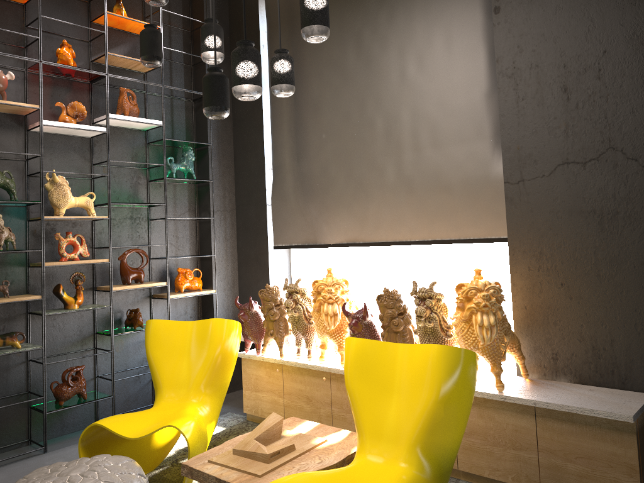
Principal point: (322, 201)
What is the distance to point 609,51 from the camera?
2.96 metres

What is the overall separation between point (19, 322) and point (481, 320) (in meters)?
3.21

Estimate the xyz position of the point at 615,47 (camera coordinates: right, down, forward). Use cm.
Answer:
(155, -81, 294)

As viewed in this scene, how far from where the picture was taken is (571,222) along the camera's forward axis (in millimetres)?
3073

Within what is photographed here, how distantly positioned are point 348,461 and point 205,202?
2990mm

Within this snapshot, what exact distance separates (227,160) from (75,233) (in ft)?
5.06

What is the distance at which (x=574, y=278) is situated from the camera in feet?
10.0

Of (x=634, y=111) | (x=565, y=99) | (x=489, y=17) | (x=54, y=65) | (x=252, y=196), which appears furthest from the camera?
(x=252, y=196)

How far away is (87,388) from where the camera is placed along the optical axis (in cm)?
433

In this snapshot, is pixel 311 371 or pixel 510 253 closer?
pixel 510 253

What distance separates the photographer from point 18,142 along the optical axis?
4.09 metres

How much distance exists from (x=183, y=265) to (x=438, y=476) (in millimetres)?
3268

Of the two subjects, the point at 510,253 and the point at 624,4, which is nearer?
the point at 624,4

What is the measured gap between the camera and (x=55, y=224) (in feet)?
13.9

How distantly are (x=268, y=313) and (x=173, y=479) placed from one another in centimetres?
122

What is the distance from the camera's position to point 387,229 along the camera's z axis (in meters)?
4.16

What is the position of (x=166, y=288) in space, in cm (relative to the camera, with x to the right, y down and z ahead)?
(-137, 77, 491)

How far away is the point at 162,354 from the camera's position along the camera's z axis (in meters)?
3.63

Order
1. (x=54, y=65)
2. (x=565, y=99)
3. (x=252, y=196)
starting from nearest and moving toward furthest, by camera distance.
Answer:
(x=565, y=99) < (x=54, y=65) < (x=252, y=196)

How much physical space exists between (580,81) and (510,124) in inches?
17.4

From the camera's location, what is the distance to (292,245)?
482cm

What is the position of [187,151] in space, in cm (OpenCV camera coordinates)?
(-121, -44, 499)

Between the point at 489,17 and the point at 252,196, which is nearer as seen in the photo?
the point at 489,17
